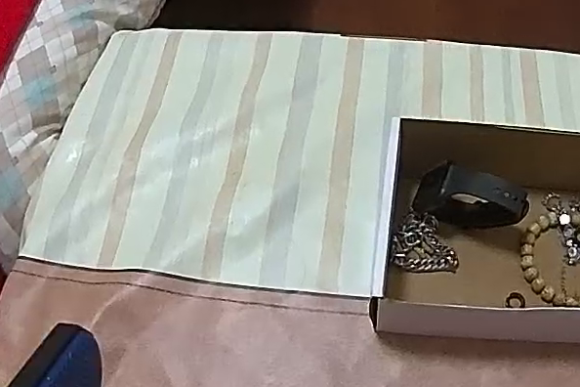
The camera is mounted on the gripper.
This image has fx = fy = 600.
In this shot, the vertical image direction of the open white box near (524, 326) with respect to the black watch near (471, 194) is down.
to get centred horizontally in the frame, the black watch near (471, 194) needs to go left.
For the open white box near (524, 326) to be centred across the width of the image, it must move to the left.
